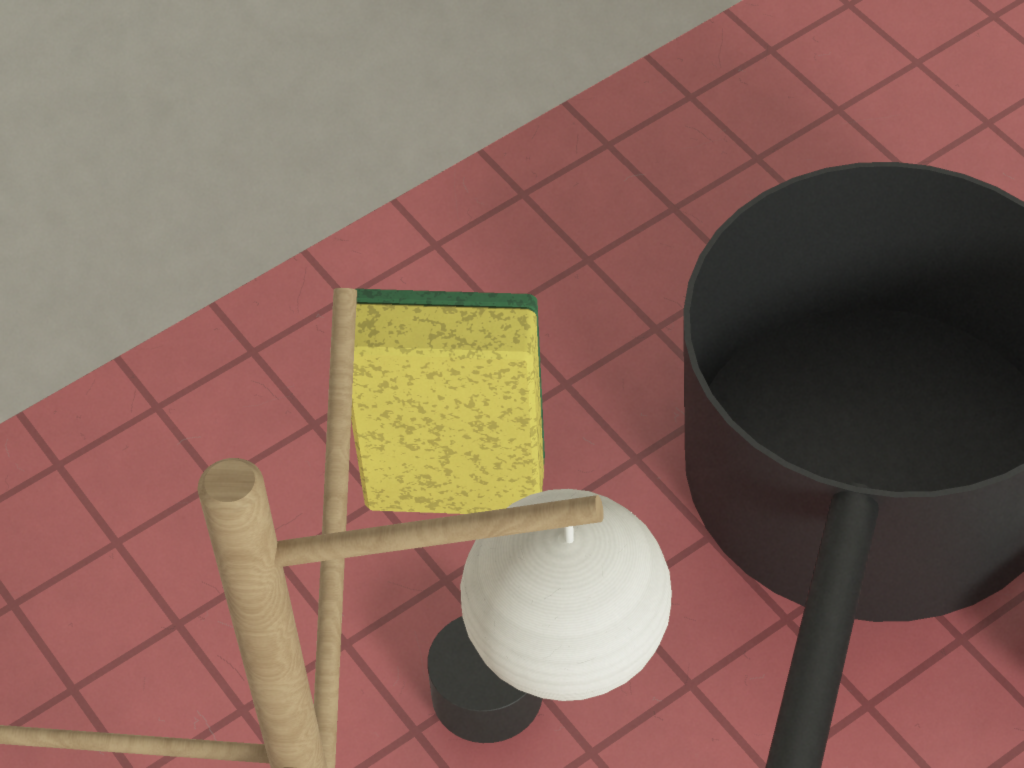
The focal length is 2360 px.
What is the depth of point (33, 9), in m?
2.662
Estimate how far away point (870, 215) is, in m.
1.203
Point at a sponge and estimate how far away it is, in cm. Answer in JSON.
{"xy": [447, 400], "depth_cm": 84.1}
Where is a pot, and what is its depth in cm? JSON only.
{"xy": [869, 389], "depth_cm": 123.1}
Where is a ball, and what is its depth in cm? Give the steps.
Location: (568, 602)
Edges: (495, 672), (638, 520)
Size in pixels = √((638 - 495)² + (672 - 520)²) = 209 px
Physical size ≈ 5.5 cm
Distance = focal length · physical size / size in pixels = 2360 · 5.5 / 209 = 62.1 cm
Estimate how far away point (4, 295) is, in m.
2.420
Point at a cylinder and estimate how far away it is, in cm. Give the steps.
Location: (474, 691)
Edges: (430, 647), (515, 735)
Size in pixels = √((515 - 430)² + (735 - 647)²) = 122 px
Physical size ≈ 5.8 cm
Distance = focal length · physical size / size in pixels = 2360 · 5.8 / 122 = 112.2 cm
